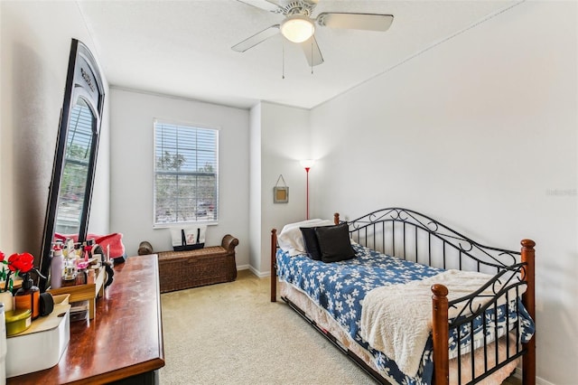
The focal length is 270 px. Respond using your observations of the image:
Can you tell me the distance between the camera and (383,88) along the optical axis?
10.2 ft

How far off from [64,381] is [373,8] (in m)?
2.57

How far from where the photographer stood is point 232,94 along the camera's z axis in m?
3.78

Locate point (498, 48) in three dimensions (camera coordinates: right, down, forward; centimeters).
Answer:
(160, -110, 209)

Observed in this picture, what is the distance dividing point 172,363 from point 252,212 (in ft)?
8.19

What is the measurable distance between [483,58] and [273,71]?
196cm

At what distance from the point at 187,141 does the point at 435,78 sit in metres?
3.27

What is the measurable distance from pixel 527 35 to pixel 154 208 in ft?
14.0

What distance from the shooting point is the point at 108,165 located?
350 cm

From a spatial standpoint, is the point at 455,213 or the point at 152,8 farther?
the point at 455,213

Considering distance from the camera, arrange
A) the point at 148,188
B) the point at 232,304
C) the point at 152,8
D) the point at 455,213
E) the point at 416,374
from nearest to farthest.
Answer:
the point at 416,374 → the point at 152,8 → the point at 455,213 → the point at 232,304 → the point at 148,188

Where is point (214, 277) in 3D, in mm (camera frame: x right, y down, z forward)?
(-1028, 1165, 3783)

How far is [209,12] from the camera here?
2.05m

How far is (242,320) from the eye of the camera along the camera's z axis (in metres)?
2.78

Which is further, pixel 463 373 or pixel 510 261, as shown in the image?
pixel 510 261

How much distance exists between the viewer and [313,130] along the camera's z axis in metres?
4.39

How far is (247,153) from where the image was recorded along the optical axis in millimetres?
4480

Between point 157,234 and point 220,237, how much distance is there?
0.90 meters

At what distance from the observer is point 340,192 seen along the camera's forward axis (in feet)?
12.5

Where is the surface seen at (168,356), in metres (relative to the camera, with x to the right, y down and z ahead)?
(-0.96, 1.31, 2.19)

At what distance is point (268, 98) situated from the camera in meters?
3.98

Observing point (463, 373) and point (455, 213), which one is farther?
point (455, 213)

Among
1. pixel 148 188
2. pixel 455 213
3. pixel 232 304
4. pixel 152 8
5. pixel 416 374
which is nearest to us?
pixel 416 374
